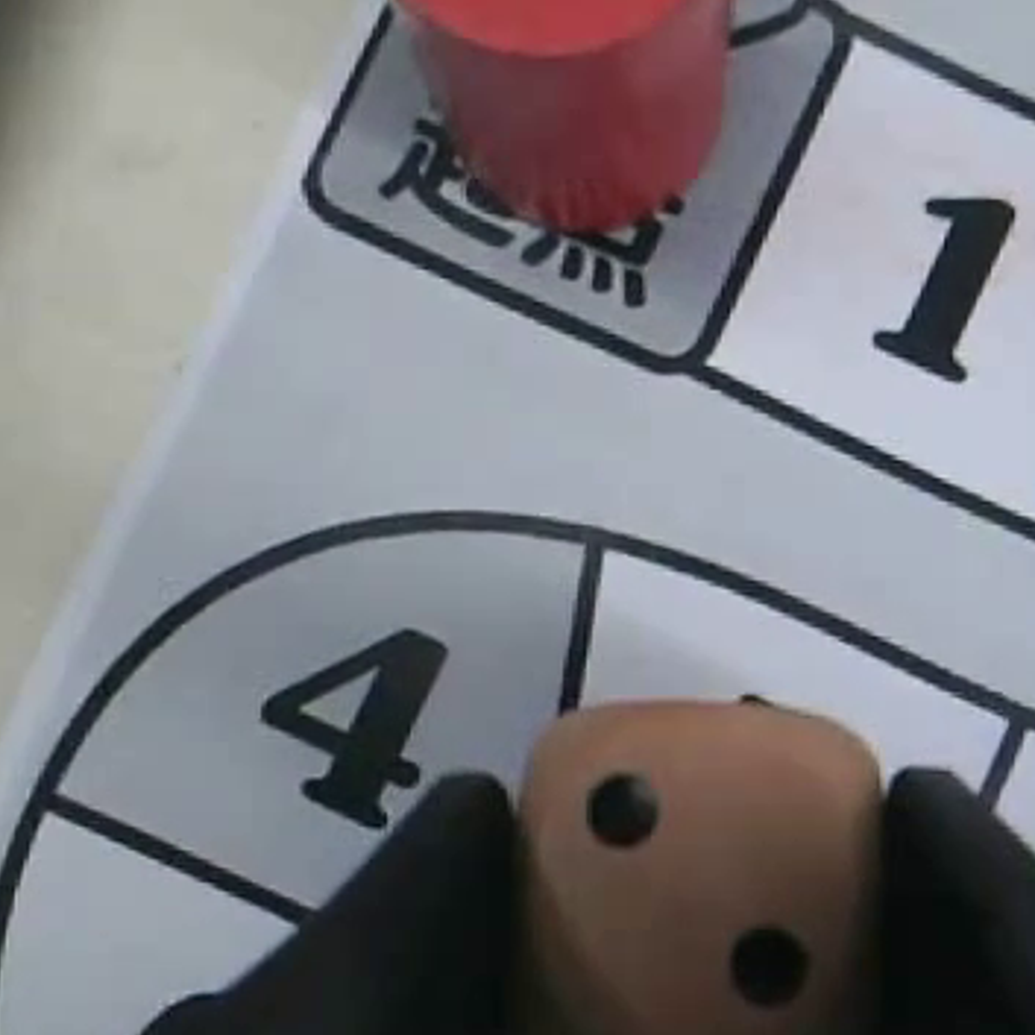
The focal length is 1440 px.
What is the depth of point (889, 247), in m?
0.17
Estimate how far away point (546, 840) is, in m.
0.11
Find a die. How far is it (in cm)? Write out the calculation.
Pixel: (699, 837)
Endpoints: (524, 899), (876, 905)
Span in pixels = √((876 − 524)² + (905 − 899)²) = 352 px
True span ≈ 2.7 cm
Distance = focal length × true span / span in pixels = 1440 × 2.7 / 352 = 11.0 cm
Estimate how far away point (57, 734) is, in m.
0.17
